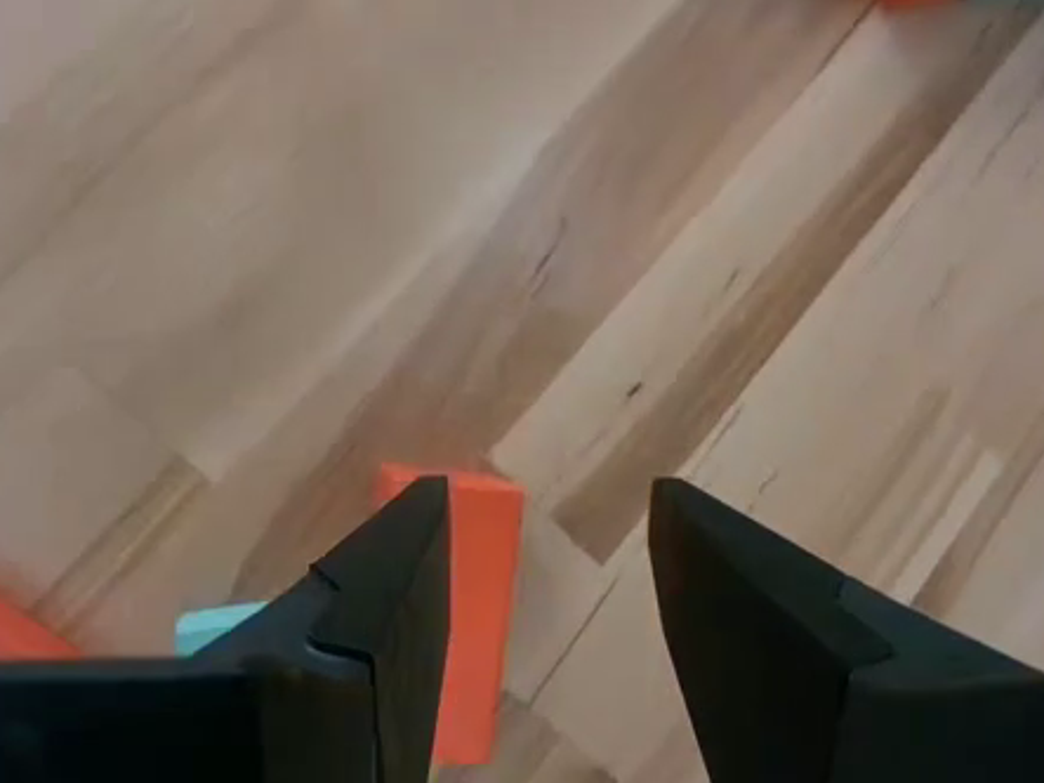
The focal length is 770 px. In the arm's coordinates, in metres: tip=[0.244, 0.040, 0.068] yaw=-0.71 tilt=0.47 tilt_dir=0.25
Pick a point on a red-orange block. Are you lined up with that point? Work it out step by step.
Red-orange block: at (486, 498)
Spot straight below the gripper: (471, 480)
Offset right in the image ≈ 0.004 m
Offset up in the image ≈ -0.005 m
Image right, in the arm's axes = (cos(yaw), sin(yaw)) = (cos(-0.71), sin(-0.71)) = (0.758, -0.652)
Image up, in the arm's axes = (-sin(yaw), cos(yaw)) = (0.652, 0.758)
Move = offset right × image right + offset up × image up = 0.004 × (0.758, -0.652) + (-0.005) × (0.652, 0.758) = (0.000, -0.006) m
Target = tip + move = (0.244, 0.040) + (0.000, -0.006) = (0.244, 0.034) m
Distance to move = √(0.000² + (-0.006)²) = 0.006 m
Lined up (within 0.02 m)? 0.006 < 0.02, so yes
